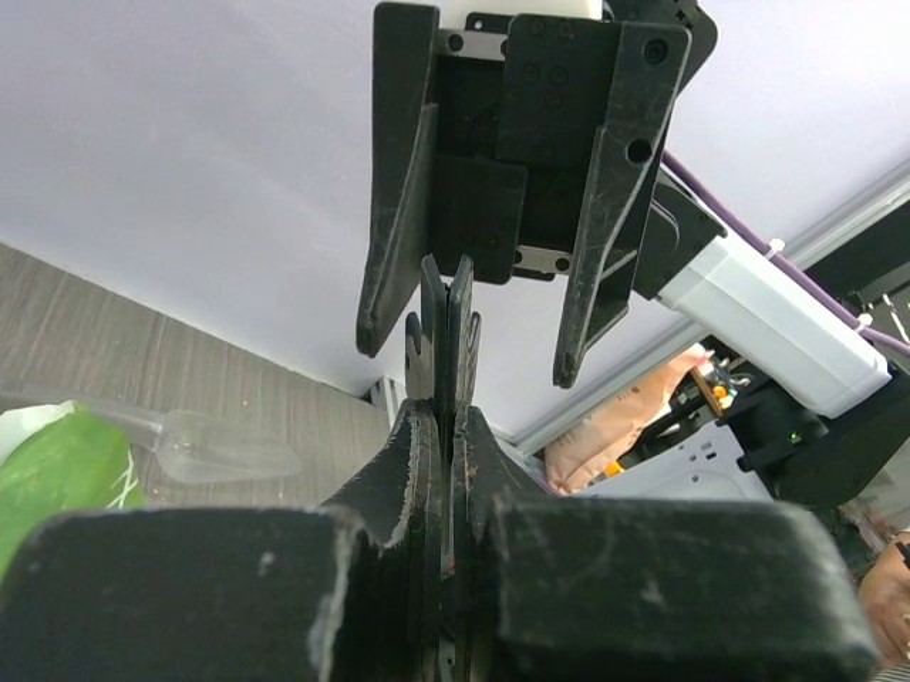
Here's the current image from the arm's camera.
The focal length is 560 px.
Is the gripper currently to the right of the green litter bag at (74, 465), so that it must move left? Yes or no?
Answer: yes
What is the depth gap between the gripper fingertips and the green litter bag, along the approach direction only?
Answer: about 15 mm
